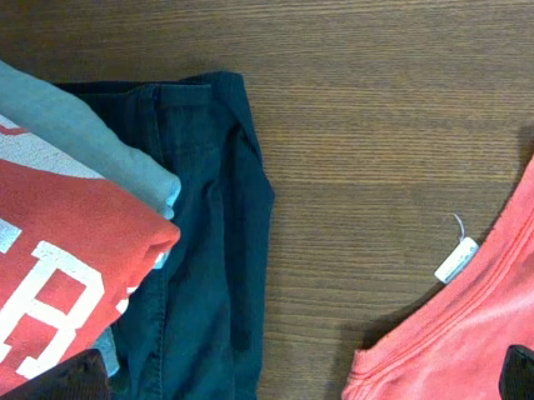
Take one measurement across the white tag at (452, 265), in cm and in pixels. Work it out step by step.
True size: about 3.2 cm
Edge pixels: (440, 280), (474, 241)
Size in the image = sqrt((474 - 440)^2 + (280 - 241)^2) = 52 px
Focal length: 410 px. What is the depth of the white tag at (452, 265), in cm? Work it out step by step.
Depth = focal length * true size / size in the image = 410 * 3.2 / 52 = 25.2 cm
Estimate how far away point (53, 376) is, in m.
0.08
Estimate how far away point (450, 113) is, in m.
0.26
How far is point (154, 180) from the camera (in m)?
0.21
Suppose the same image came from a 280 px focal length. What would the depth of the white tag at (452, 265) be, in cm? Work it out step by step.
Depth = focal length * true size / size in the image = 280 * 3.2 / 52 = 17.2 cm
